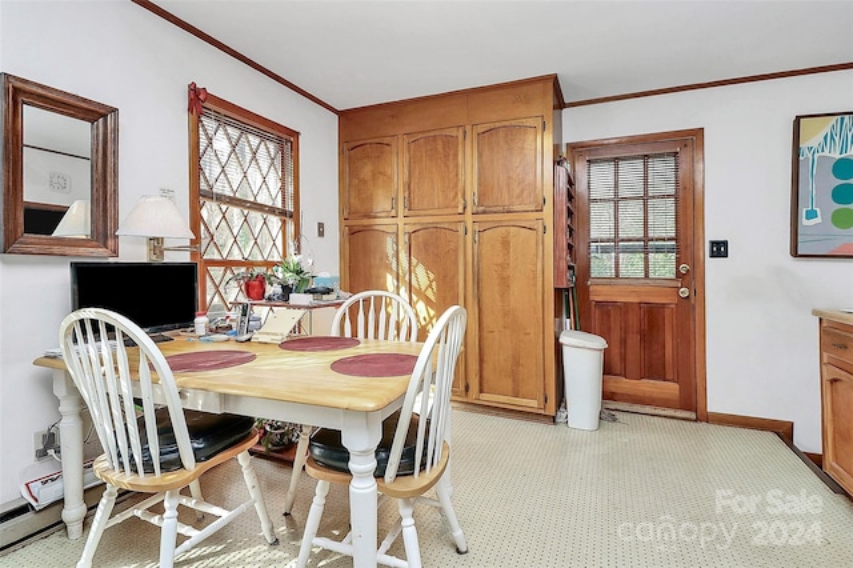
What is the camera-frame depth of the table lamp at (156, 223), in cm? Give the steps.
Edge pixels: (137, 201), (195, 250)
Actual span across the line of sight ~ 33.8 cm
Apparent span = sqrt((195 - 137)**2 + (250 - 201)**2) = 76 px
Focal length ~ 430 px
Depth = focal length * actual span / apparent span = 430 * 33.8 / 76 = 191.2 cm
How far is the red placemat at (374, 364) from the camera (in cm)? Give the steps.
Edge pixels: (330, 365), (414, 365)
Actual span across the line of sight ~ 30.5 cm
Apparent span = 414 - 330 = 84 px
Depth = focal length * actual span / apparent span = 430 * 30.5 / 84 = 156.1 cm
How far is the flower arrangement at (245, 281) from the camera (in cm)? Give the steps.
Edge pixels: (226, 282), (270, 282)
Actual span across the line of sight ~ 23.2 cm
Apparent span = 270 - 226 = 44 px
Depth = focal length * actual span / apparent span = 430 * 23.2 / 44 = 226.7 cm
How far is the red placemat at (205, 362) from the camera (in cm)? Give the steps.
Edge pixels: (167, 364), (256, 356)
Actual span across the line of sight ~ 32.9 cm
Apparent span = sqrt((256 - 167)**2 + (364 - 356)**2) = 89 px
Depth = focal length * actual span / apparent span = 430 * 32.9 / 89 = 159.0 cm
